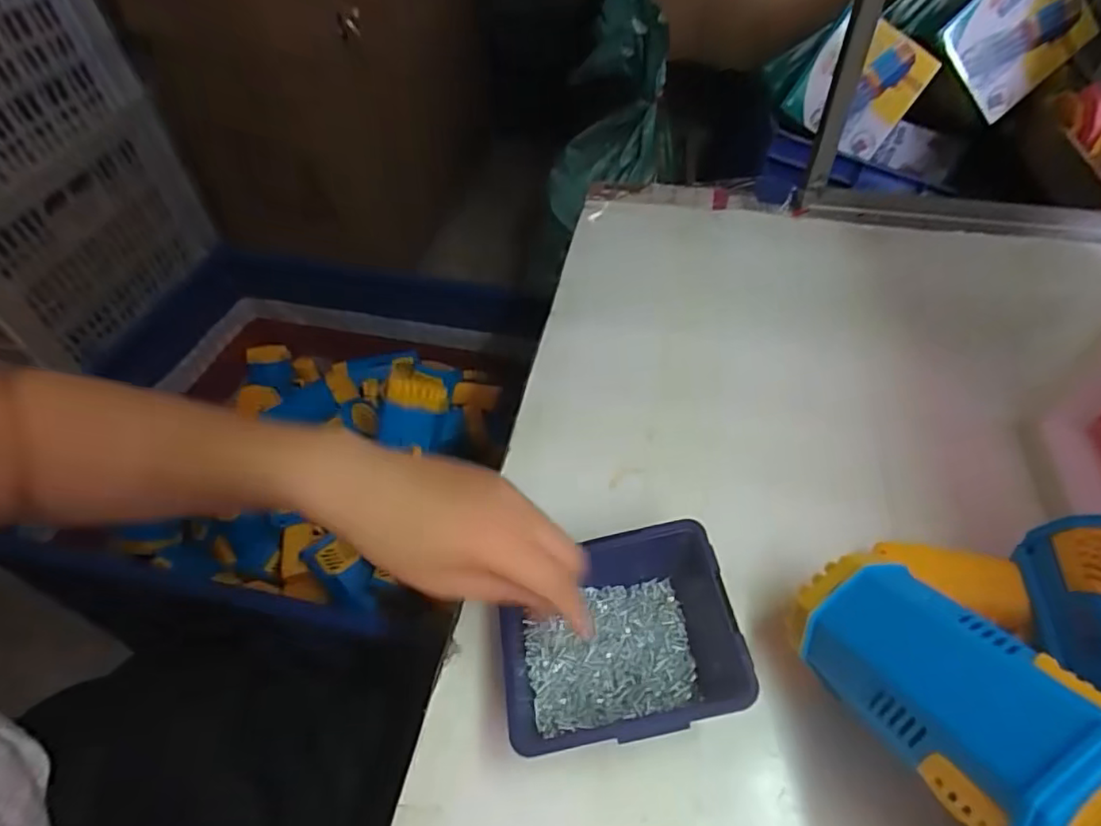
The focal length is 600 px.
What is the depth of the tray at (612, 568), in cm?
34.1
